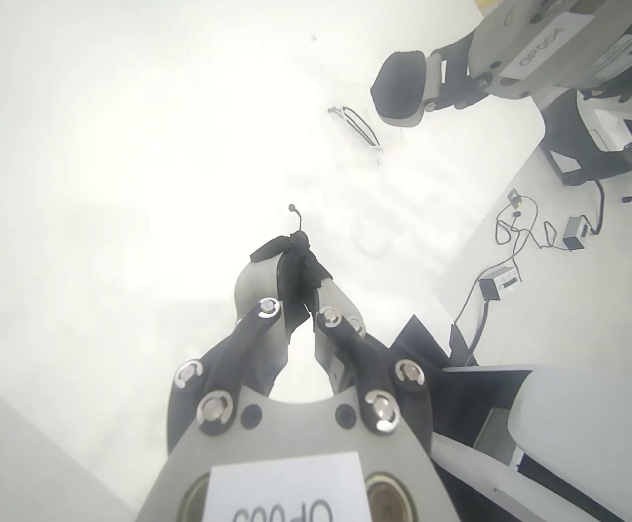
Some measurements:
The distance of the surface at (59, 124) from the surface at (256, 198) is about 20.1 cm.
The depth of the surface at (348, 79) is 35.1 cm.
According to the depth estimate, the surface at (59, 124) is 21.8 cm from the camera.
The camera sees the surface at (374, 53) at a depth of 37.9 cm.
